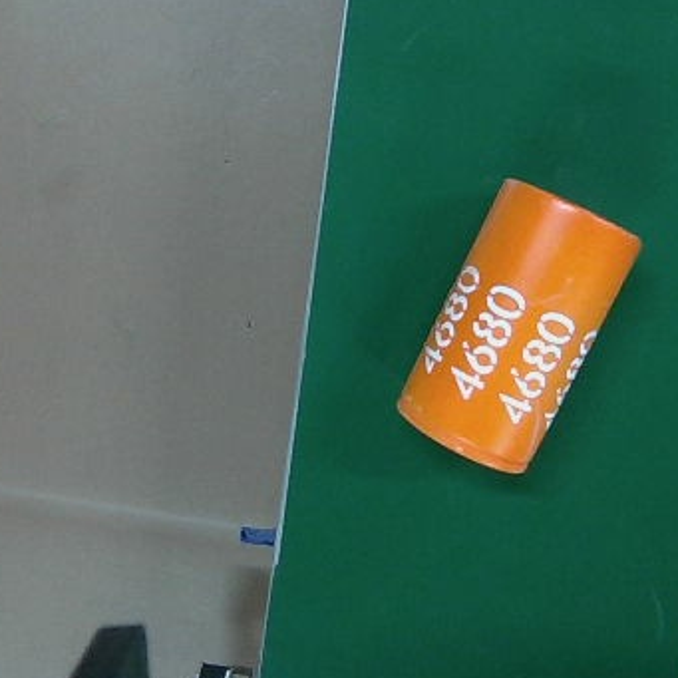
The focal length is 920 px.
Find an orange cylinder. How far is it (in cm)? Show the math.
Pixel: (547, 265)
Endpoints: (455, 449), (577, 205)
Span in the image = sqrt((577 - 455)^2 + (449 - 205)^2) = 273 px
Real span ≈ 8.3 cm
Depth = focal length * real span / span in the image = 920 * 8.3 / 273 = 28.0 cm
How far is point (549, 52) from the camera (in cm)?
28.9
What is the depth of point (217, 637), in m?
0.403
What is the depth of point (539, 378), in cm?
27.8
